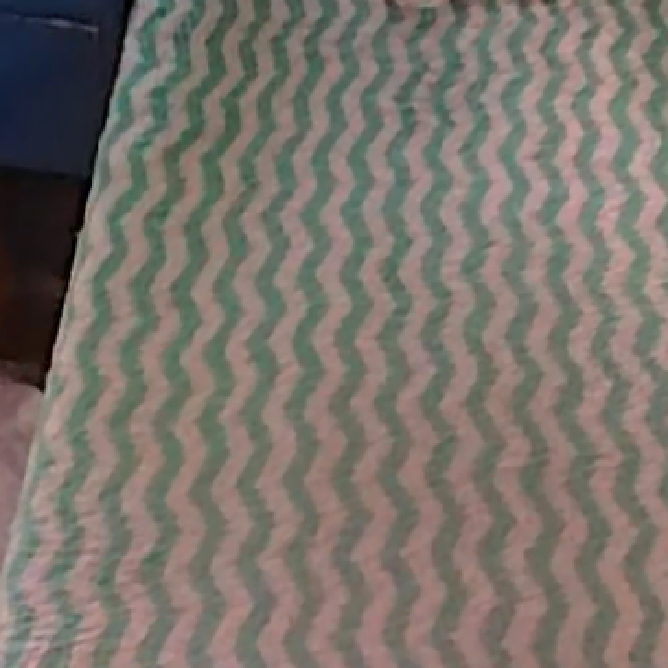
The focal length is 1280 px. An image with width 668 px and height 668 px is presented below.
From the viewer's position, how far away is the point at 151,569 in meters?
0.48

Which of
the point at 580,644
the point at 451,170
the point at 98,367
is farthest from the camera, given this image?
the point at 451,170

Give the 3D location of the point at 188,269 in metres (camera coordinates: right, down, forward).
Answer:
(-0.063, -0.028, 0.547)

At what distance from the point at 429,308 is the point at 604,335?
7.4 centimetres

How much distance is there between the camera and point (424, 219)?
56.6cm

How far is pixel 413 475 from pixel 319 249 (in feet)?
0.36

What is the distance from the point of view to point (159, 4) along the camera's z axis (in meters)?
0.60

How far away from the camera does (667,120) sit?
1.970 feet

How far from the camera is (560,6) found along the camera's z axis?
63.2 cm

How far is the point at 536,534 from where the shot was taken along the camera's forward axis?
497mm

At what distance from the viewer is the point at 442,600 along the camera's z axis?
482 millimetres

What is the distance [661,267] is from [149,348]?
224 mm

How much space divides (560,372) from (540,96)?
0.15 m

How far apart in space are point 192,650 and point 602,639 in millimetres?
152

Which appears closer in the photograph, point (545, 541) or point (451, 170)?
point (545, 541)

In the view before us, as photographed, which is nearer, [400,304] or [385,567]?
[385,567]

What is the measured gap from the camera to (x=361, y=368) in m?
0.53

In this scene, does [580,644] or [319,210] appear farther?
[319,210]

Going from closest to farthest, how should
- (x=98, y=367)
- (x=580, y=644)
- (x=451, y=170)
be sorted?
(x=580, y=644) < (x=98, y=367) < (x=451, y=170)

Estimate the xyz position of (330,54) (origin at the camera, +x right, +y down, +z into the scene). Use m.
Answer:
(-0.002, -0.132, 0.603)

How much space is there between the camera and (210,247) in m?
0.55

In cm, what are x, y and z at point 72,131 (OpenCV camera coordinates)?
(-14.5, -11.2, 70.1)

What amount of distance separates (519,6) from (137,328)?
254 millimetres
